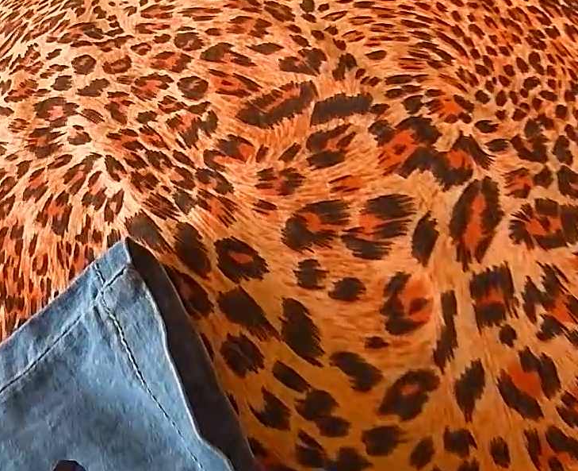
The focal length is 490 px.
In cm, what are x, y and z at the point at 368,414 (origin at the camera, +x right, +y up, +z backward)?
(2.7, -5.5, -14.6)

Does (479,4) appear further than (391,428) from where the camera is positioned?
Yes

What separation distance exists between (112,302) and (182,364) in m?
0.039

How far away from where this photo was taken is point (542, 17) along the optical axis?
8.62 inches

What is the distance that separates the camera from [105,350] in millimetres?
160

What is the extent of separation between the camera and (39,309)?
7.32 inches

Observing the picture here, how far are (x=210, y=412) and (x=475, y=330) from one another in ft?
0.300

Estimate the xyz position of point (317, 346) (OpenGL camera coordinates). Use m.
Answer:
(0.010, -0.036, -0.159)

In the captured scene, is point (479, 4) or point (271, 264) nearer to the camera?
point (271, 264)

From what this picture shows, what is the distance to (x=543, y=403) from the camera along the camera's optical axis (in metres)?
0.139

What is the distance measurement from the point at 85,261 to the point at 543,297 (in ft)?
0.588

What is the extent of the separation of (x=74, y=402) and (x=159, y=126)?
12.8cm

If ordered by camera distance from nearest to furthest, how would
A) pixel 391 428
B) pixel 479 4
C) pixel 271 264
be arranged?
pixel 391 428, pixel 271 264, pixel 479 4

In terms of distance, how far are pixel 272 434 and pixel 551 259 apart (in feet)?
0.389

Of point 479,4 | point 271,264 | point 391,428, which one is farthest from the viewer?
point 479,4

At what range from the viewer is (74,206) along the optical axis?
0.674 feet

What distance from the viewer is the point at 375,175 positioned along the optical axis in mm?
187

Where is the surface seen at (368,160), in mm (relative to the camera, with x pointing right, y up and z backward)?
(32, 30, -191)

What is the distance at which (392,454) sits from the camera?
0.139 metres

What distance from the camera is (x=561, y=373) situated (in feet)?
0.468

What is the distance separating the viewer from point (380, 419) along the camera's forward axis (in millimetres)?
145

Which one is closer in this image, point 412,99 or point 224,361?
point 224,361

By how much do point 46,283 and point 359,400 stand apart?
0.138 meters
